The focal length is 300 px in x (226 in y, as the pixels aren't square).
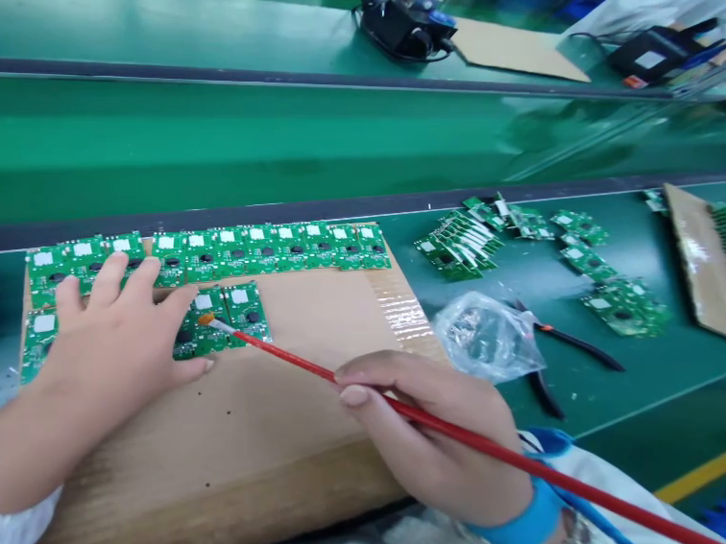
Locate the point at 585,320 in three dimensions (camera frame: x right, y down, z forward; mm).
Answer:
(270, 77, 537)

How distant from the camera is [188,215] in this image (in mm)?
283

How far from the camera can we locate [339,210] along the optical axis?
15.39 inches

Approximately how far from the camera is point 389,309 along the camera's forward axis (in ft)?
1.131

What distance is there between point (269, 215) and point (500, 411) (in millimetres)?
284

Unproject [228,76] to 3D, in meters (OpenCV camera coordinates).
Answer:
(-0.198, -0.410, 0.400)

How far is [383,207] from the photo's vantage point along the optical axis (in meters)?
0.430

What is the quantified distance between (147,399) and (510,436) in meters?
0.180

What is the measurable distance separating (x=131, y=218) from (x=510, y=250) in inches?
19.84

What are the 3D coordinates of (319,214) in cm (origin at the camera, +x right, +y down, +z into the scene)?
(-5.2, -9.5, 37.7)

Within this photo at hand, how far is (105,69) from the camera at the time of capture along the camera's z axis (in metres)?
0.299

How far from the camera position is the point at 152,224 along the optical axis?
265 mm

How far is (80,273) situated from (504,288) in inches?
19.33

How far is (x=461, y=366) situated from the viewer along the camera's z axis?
35.8 centimetres

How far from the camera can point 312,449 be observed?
25.3 cm

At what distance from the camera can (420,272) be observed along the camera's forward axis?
1.418ft
